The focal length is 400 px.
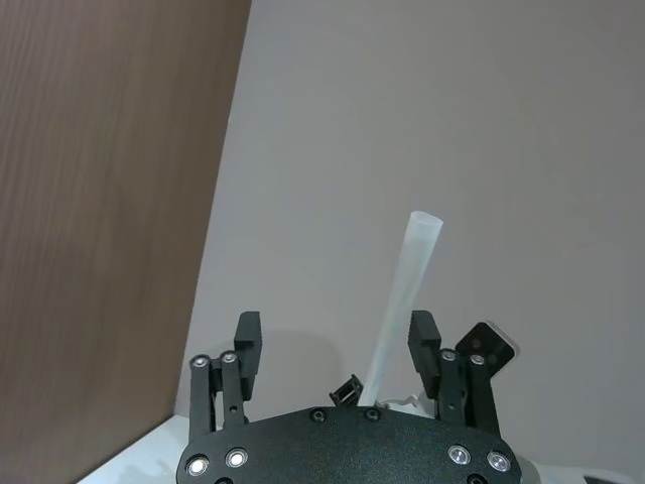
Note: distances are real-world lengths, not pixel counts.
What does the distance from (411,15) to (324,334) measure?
67.4 cm

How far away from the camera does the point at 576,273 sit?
29.38 inches

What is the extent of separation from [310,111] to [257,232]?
277mm

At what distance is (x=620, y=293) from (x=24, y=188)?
0.946m

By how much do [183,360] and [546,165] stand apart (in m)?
0.849

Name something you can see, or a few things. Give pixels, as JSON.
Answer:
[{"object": "straw", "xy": [407, 283]}]

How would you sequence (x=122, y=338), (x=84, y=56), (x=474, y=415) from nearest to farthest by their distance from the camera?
(x=474, y=415) → (x=84, y=56) → (x=122, y=338)

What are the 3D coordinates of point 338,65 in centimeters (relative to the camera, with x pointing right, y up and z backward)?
(3.4, 37.0, -81.8)

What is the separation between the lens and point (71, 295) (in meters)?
0.519

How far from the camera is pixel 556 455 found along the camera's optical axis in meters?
0.755

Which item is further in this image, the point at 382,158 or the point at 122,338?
the point at 382,158

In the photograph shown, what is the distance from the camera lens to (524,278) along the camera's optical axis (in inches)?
29.97

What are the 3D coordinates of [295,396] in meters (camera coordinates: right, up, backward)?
(-0.055, -0.325, -0.842)

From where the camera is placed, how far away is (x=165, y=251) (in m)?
0.723

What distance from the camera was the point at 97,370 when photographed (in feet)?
1.954

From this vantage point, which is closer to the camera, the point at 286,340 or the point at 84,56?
the point at 84,56

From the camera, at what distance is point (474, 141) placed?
0.776 m

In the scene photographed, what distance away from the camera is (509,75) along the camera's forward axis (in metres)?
0.763
